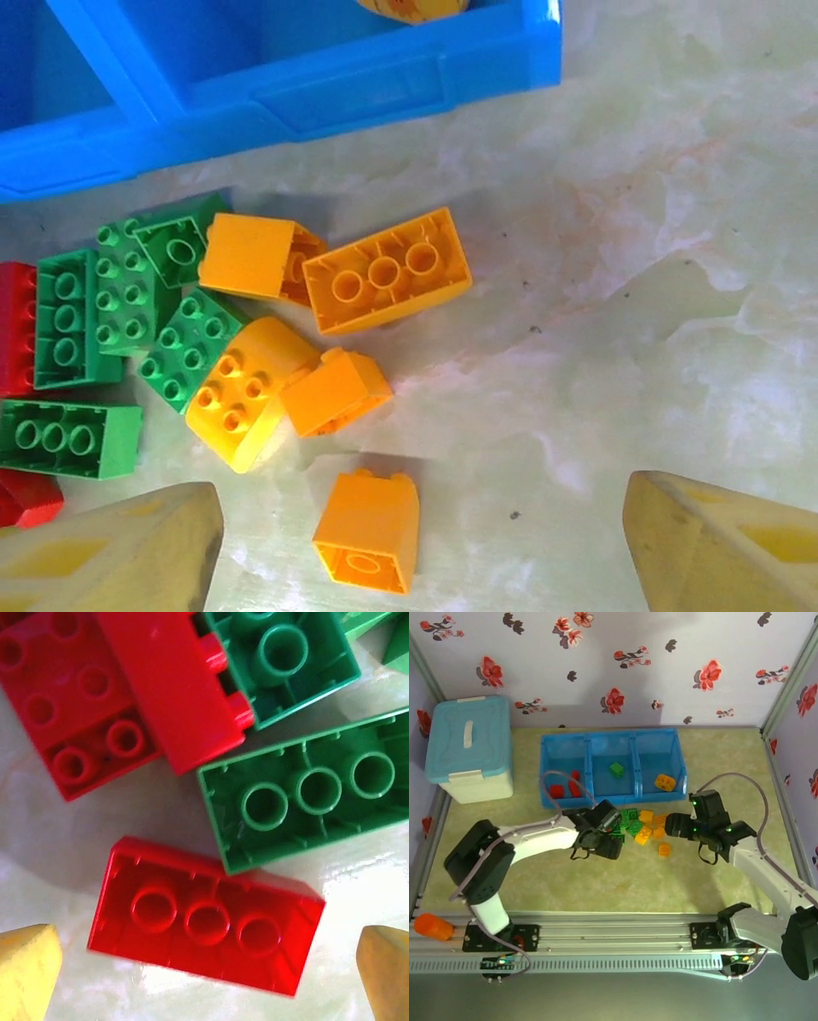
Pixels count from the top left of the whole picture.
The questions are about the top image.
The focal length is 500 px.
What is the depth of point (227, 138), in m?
0.21
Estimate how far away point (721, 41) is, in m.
0.20
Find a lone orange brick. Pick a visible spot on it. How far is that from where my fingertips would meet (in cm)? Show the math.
Where the fingertips would meet: at (421, 501), depth ≈ 9.3 cm
Lone orange brick: at (369, 529), depth ≈ 17.6 cm
Ahead = object depth - fingertip depth = 17.6 - 9.3 = 8.3 cm
Right of the fingertips ≈ -1.7 cm
Down from the fingertips ≈ 4.3 cm
Distance = √(ahead² + right² + down²) = √(8.3² + (-1.7)² + 4.3²) = 9.5 cm
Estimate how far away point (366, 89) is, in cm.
18.6
